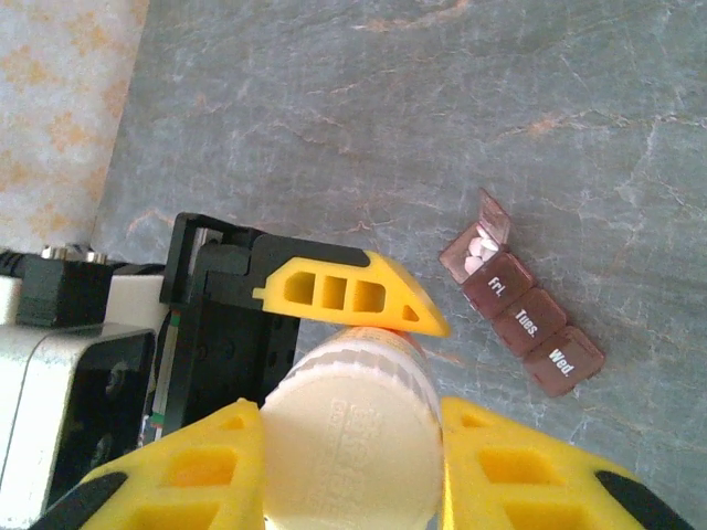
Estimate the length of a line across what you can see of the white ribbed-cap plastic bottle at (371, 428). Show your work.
True size ≈ 3.2 cm
Edge pixels: (265, 428), (440, 428)
Size in pixels = 440 - 265 = 175 px
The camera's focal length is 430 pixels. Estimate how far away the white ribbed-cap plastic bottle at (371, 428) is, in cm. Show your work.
Distance from the camera = focal length · true size / size in pixels = 430 · 3.2 / 175 = 7.9 cm
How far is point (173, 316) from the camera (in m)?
0.154
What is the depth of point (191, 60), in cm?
50.2
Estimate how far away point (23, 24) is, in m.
0.542
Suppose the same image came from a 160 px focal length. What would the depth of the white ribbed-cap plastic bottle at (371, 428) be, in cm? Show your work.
Distance from the camera = focal length · true size / size in pixels = 160 · 3.2 / 175 = 2.9 cm
